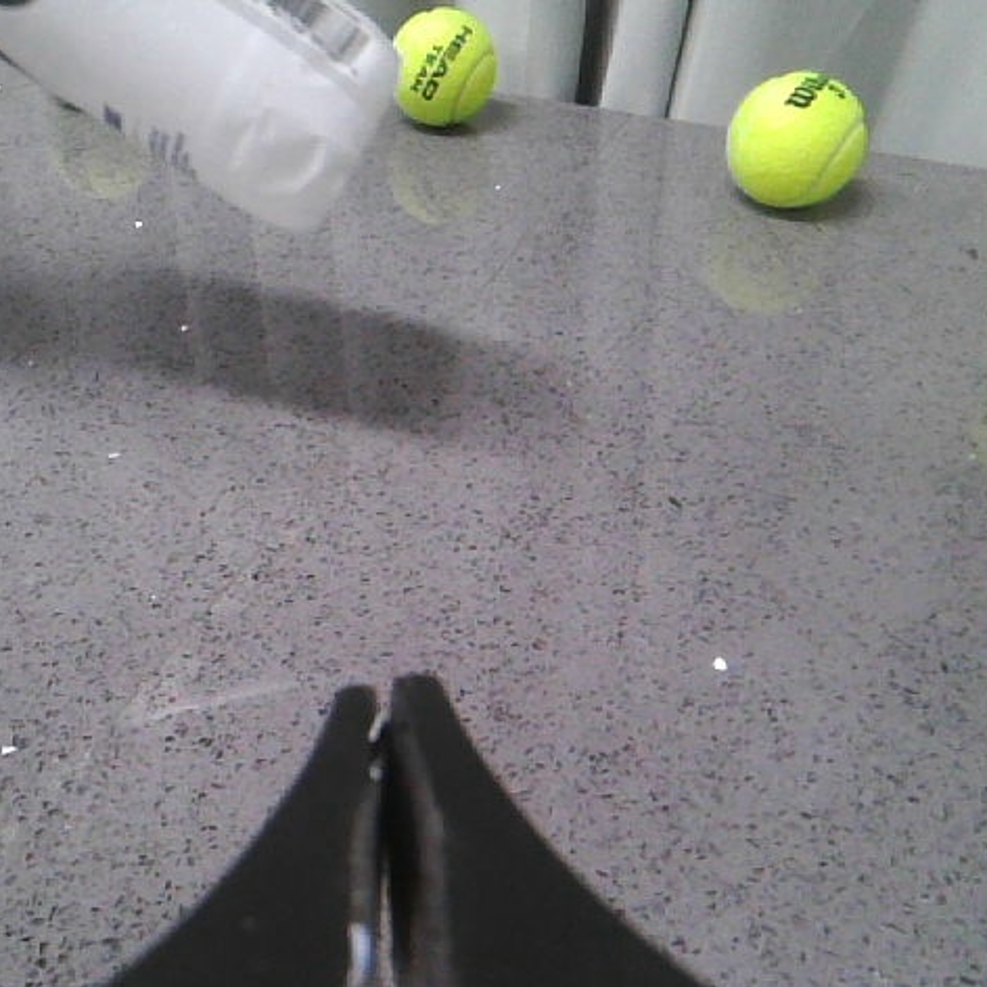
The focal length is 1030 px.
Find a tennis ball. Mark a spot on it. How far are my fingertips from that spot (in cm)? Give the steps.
Where the fingertips would meet: pixel (413, 760), depth ≈ 11.7 cm
Tennis ball: pixel (799, 126), depth ≈ 50.7 cm
Ahead = object depth - fingertip depth = 50.7 - 11.7 = 39.0 cm
Right of the fingertips ≈ 19.9 cm
Down from the fingertips ≈ -20.3 cm
Distance = sqrt(ahead^2 + right^2 + down^2) = sqrt(39.0^2 + 19.9^2 + (-20.3)^2) = 48.3 cm
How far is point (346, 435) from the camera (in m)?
0.401
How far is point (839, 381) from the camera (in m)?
0.426
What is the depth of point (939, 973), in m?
0.244
